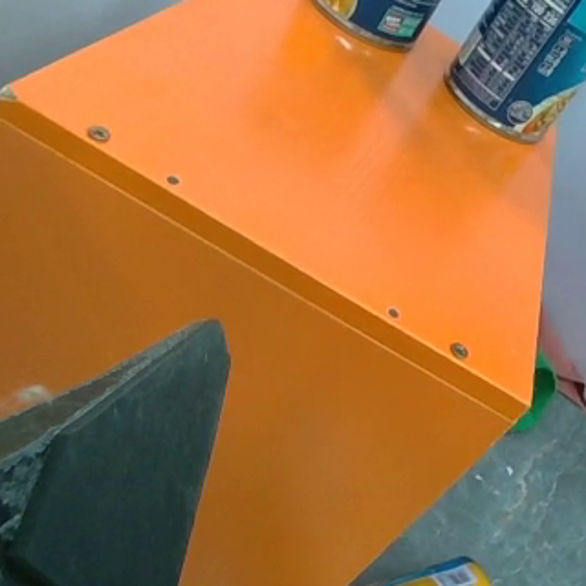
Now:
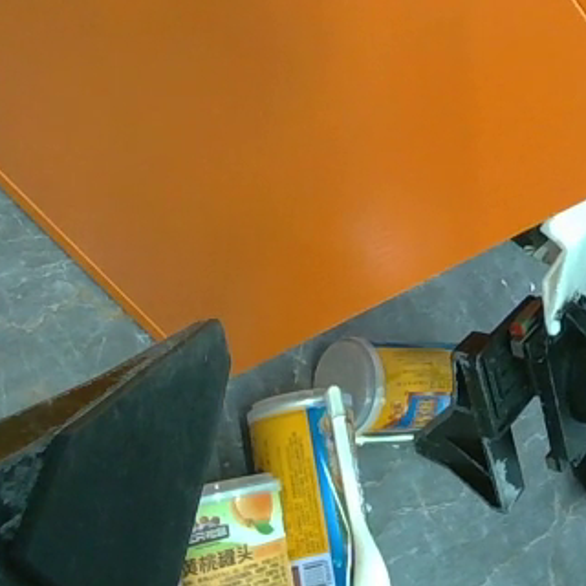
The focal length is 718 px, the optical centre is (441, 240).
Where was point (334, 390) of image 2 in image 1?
out of view
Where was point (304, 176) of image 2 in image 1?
[204, 498]
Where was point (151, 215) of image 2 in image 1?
hidden
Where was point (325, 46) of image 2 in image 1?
hidden
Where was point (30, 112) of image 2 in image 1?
out of view
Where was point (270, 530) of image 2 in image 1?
out of view
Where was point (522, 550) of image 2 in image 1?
out of view
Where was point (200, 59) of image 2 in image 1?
hidden
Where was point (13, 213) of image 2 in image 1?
out of view
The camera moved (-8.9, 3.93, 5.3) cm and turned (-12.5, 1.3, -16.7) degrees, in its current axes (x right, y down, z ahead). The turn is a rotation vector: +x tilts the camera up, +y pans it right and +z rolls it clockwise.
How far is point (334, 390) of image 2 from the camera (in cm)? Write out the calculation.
In image 1: out of view, so can't triangulate
Depth ≈ 43.4 cm
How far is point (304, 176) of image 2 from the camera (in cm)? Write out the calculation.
In image 1: (204, 498)
Lens distortion: small
Without the rotation = (204, 498) rotated by (12.5, -1.3, 16.7) degrees = (156, 258)
Shift in x = 156 - 304 = -148 px
Pixels from centre = 156 - 441 = -285 px
Depth = (focal length · move right - pixels from centre · move ahead) / shift = (718 · (-8.9) - (-285) · 5.3) / (-148) = (-6390.2 - (-1510.5)) / (-148) = -4879.7 / (-148) = 33.0 cm
